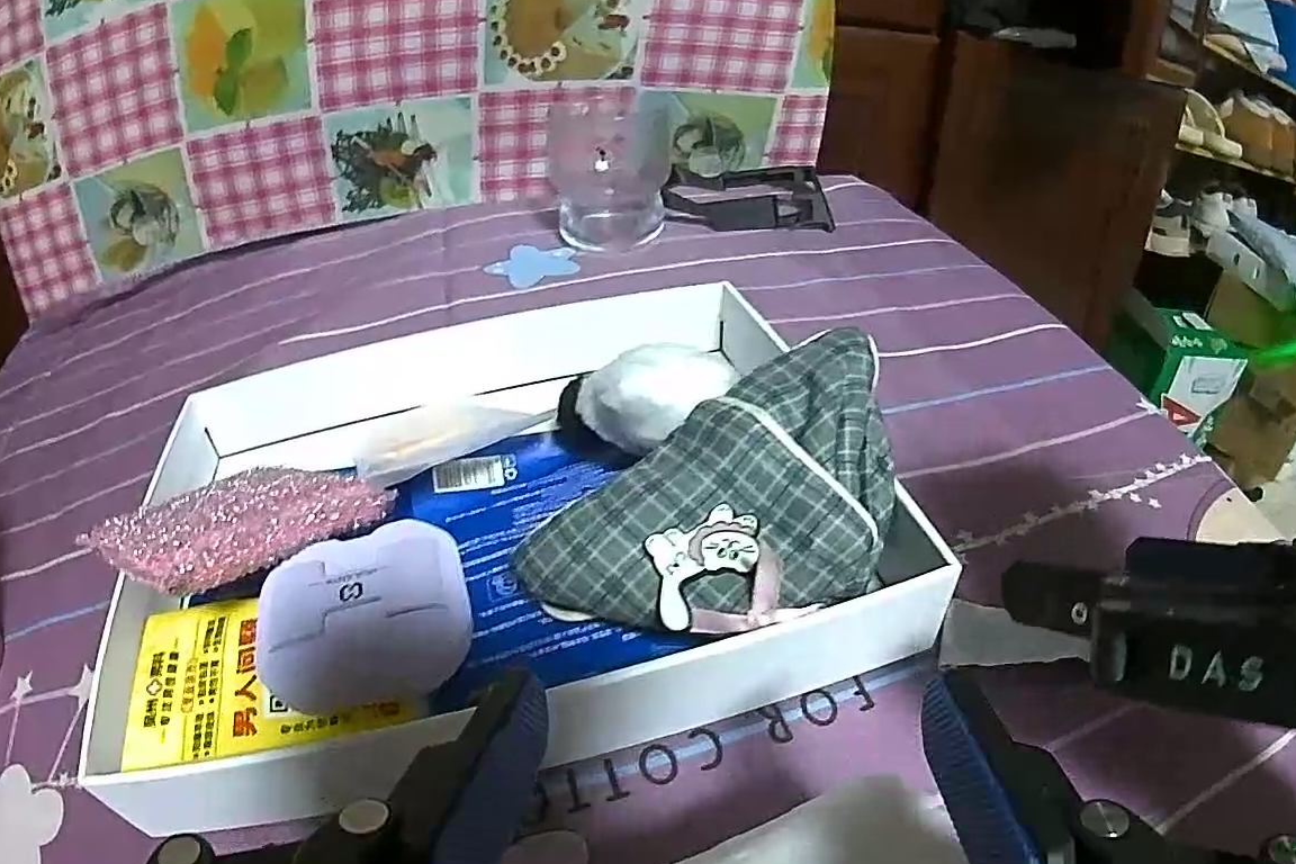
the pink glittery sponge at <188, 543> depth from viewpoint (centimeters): 15
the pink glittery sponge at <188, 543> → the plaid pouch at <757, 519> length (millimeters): 168
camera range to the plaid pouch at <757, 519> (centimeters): 19
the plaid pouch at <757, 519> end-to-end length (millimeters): 106
